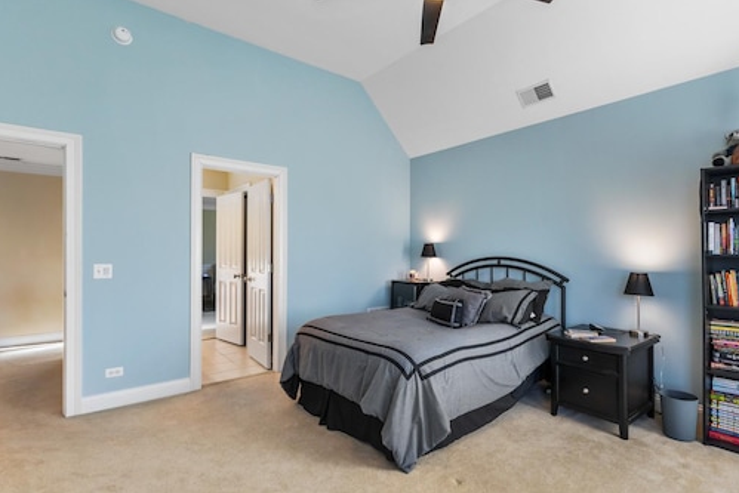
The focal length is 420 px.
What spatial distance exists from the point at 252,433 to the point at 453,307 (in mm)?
1798

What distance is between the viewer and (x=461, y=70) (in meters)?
4.08

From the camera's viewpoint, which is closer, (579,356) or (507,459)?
(507,459)

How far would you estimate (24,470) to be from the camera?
262 centimetres

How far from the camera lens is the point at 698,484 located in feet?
7.27

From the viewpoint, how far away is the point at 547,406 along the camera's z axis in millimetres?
3428

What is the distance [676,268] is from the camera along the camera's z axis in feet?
10.2

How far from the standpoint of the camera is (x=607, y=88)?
3.43 m

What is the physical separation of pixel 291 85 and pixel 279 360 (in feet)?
9.69

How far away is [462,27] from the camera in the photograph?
12.0ft

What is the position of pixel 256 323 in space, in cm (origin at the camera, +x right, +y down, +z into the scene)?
(-128, 89, 494)

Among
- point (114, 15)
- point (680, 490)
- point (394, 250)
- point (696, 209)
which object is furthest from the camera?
point (394, 250)

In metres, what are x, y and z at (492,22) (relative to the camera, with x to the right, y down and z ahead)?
(1.06, -1.91, 3.46)

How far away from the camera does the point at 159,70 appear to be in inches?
149

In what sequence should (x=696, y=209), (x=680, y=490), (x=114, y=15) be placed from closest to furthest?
(x=680, y=490)
(x=696, y=209)
(x=114, y=15)

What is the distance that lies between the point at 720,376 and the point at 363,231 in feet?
11.9

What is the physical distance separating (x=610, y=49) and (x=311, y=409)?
371 cm

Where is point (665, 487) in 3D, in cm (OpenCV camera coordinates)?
(165, 134, 220)

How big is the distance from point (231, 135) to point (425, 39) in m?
2.27

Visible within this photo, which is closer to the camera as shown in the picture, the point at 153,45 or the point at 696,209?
the point at 696,209

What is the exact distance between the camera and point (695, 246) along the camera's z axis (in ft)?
9.81

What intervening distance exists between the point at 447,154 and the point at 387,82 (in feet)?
3.69
